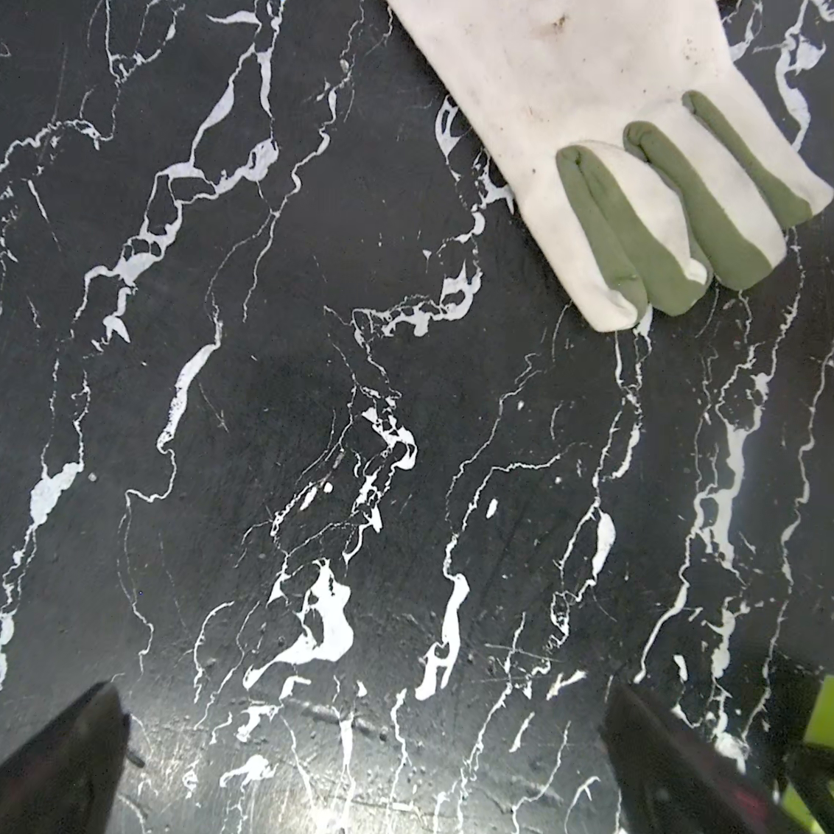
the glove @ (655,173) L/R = Right
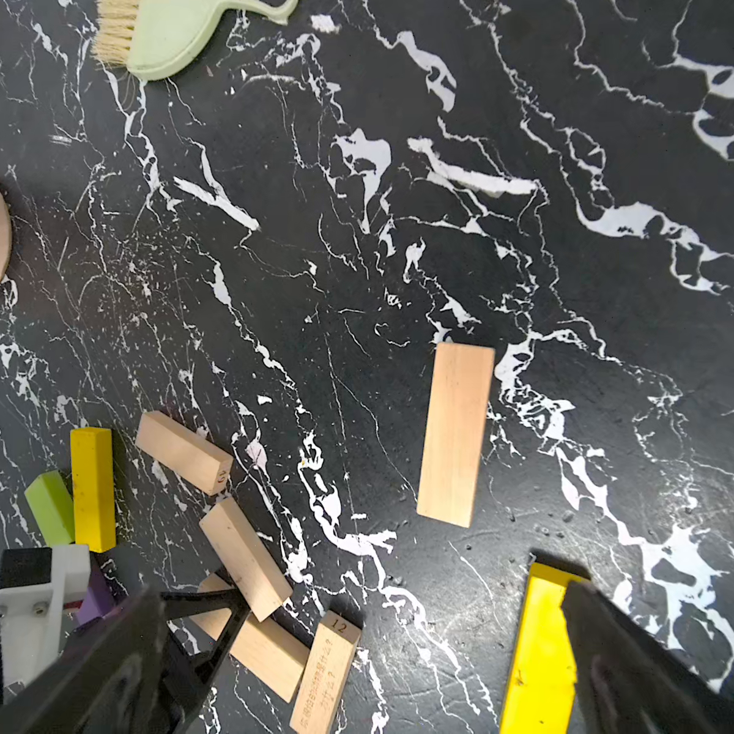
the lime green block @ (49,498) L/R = Left
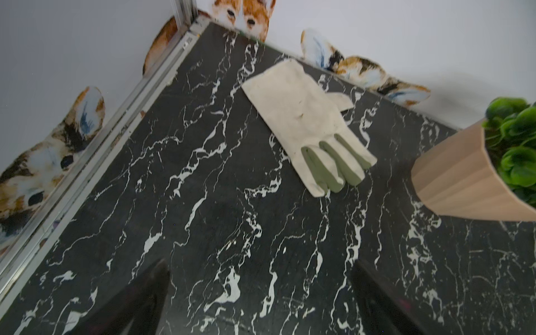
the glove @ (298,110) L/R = Right
